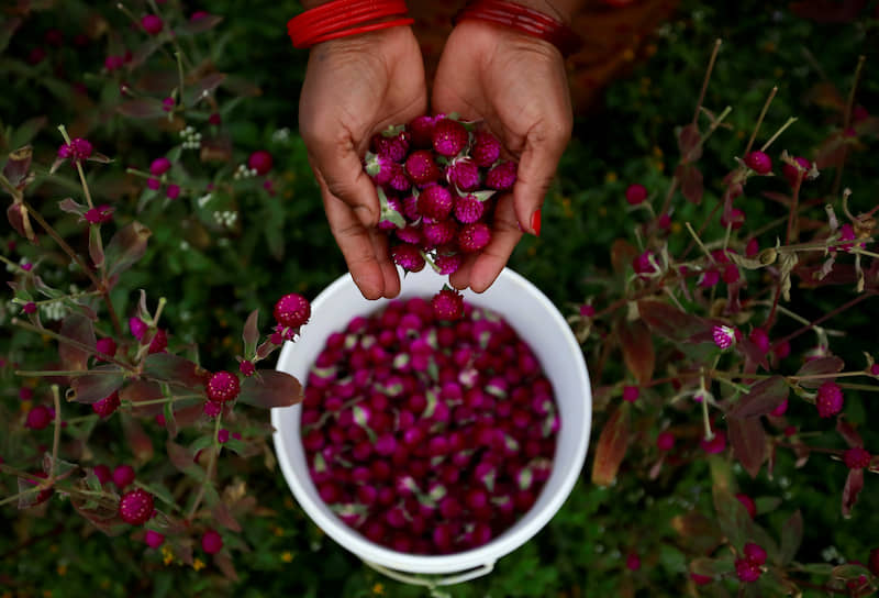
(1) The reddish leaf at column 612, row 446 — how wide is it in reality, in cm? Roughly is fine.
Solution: approx. 2 cm
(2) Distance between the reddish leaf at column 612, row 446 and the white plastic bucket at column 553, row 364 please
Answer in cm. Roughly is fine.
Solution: approx. 8 cm
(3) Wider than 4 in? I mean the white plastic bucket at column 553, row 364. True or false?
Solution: true
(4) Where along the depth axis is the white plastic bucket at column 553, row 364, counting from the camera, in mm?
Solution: approx. 635 mm
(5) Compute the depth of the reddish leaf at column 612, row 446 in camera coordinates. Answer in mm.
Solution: approx. 596 mm
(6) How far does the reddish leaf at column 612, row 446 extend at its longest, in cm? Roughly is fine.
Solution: approx. 6 cm
